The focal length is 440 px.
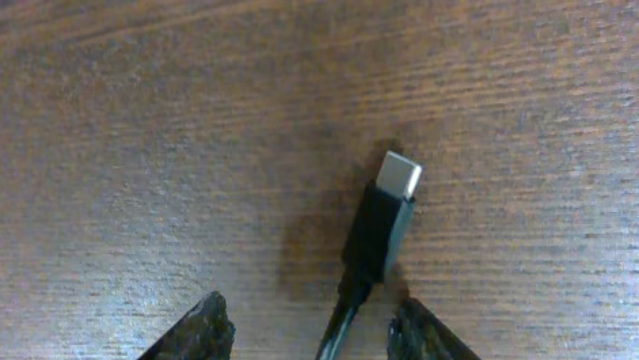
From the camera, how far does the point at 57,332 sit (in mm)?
137

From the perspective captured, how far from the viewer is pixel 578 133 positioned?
8.4 cm

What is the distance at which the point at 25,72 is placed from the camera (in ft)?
0.382

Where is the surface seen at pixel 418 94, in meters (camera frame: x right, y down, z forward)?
(0.020, -0.018, 0.090)

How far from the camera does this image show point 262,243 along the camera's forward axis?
0.109 metres

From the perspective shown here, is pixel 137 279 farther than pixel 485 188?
Yes

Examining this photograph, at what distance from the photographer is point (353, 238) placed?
0.311ft

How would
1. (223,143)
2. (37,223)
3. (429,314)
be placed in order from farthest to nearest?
1. (37,223)
2. (223,143)
3. (429,314)

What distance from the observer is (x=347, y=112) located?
0.312ft

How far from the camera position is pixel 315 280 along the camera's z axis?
0.353ft

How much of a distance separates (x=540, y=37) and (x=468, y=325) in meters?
0.063

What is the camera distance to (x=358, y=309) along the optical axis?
10.4cm

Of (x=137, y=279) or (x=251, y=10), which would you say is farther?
(x=137, y=279)

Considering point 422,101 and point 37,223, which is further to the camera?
point 37,223

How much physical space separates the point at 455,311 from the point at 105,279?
3.76 inches

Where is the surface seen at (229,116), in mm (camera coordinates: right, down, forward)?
(-21, -15, 103)

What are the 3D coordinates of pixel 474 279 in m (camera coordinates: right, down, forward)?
(0.034, 0.021, 0.097)

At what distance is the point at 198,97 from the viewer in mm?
104

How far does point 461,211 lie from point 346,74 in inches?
1.50

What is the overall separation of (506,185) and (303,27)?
0.054 meters

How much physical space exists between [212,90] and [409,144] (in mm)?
47

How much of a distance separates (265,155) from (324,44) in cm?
2.9

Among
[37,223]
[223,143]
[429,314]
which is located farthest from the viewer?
[37,223]
